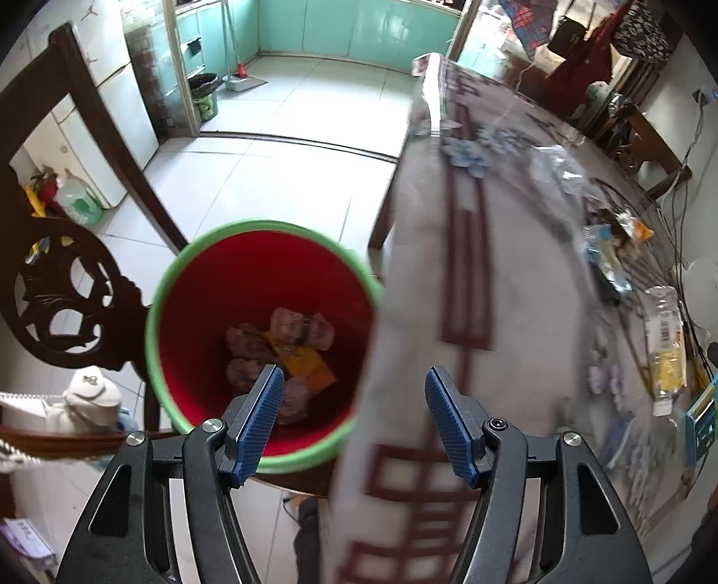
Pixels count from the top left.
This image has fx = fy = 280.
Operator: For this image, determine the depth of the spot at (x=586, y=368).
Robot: 0.187 metres
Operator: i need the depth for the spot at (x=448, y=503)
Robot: 0.133 metres
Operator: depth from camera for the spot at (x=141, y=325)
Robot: 0.317 metres
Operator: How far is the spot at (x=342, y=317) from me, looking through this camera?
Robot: 0.369 metres
